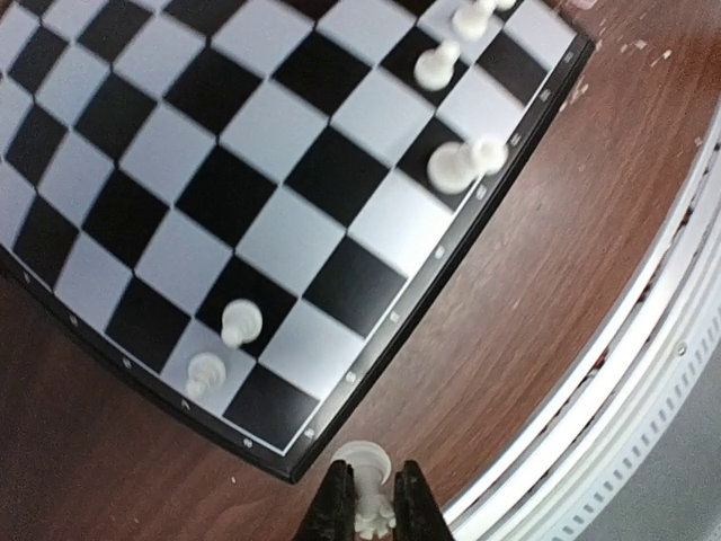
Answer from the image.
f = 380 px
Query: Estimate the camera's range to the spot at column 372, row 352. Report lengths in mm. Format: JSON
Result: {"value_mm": 153}
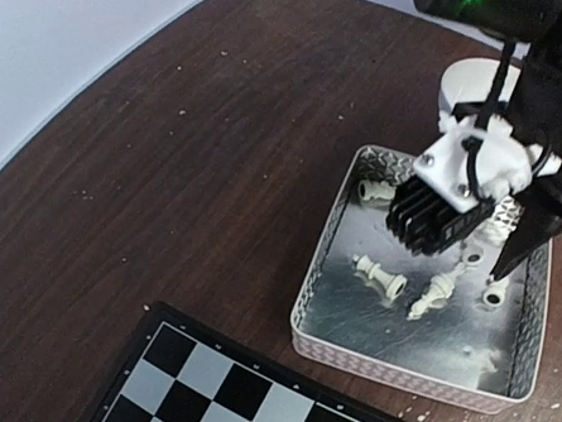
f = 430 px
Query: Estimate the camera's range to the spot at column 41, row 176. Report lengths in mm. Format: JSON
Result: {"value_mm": 425}
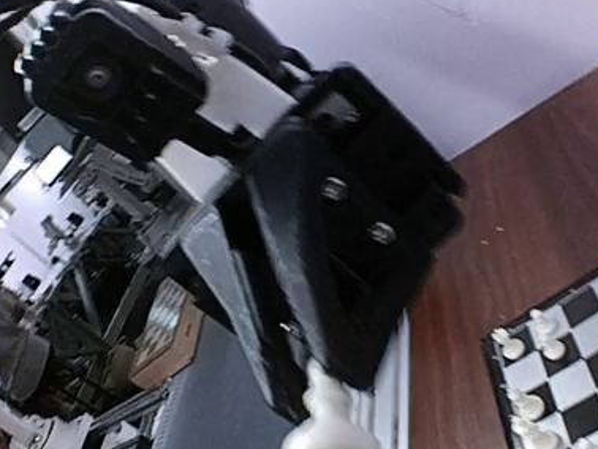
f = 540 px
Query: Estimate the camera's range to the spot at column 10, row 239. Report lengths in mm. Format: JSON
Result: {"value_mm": 3445}
